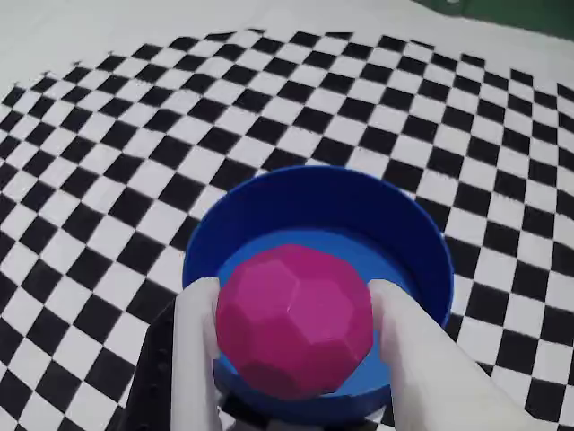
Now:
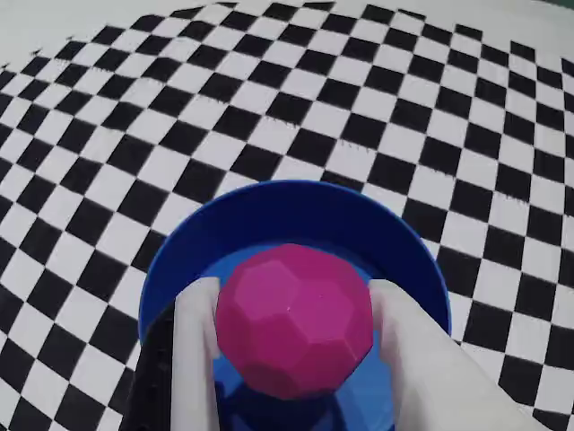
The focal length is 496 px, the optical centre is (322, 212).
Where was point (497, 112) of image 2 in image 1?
[496, 128]
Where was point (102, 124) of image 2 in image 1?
[144, 126]
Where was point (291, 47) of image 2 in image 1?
[315, 69]
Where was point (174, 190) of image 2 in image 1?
[210, 183]
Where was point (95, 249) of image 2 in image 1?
[136, 230]
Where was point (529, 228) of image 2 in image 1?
[524, 223]
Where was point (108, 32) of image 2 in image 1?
[146, 50]
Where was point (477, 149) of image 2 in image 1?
[478, 158]
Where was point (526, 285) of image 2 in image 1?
[522, 270]
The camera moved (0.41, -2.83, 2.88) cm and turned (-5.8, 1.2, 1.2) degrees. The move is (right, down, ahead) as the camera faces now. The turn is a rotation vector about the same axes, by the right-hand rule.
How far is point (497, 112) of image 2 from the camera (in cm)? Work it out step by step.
Match in image 1: (496, 128)
Lens distortion: too large to triangulate
Depth by eye ≈ 25.8 cm
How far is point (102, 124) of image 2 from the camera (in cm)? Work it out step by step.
Match in image 1: (144, 126)
Lens distortion: too large to triangulate
Depth by eye ≈ 23.3 cm
